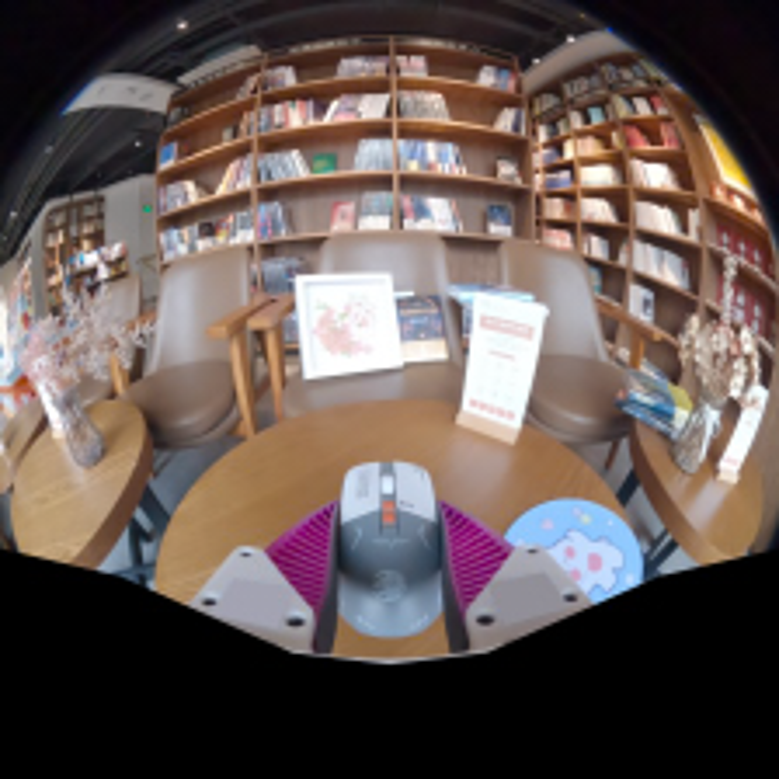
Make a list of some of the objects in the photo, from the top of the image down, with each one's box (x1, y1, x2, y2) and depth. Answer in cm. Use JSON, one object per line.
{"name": "book", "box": [310, 153, 337, 174], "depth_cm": 151.8}
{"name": "book", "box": [497, 156, 522, 184], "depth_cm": 145.5}
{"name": "book", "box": [330, 202, 355, 233], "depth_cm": 174.4}
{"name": "book", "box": [487, 205, 511, 236], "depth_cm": 165.9}
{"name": "brown leather chair", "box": [282, 233, 466, 417], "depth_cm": 96.0}
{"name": "brown leather chair", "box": [501, 240, 629, 445], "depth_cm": 81.5}
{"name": "brown leather chair", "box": [122, 247, 257, 449], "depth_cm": 77.8}
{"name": "white framed picture", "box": [296, 275, 403, 379], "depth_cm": 84.4}
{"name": "white sign with wooden base", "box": [456, 292, 549, 445], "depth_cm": 39.9}
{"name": "book", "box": [396, 296, 449, 362], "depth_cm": 91.8}
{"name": "blue round mouse pad", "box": [504, 497, 643, 602], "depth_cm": 25.9}

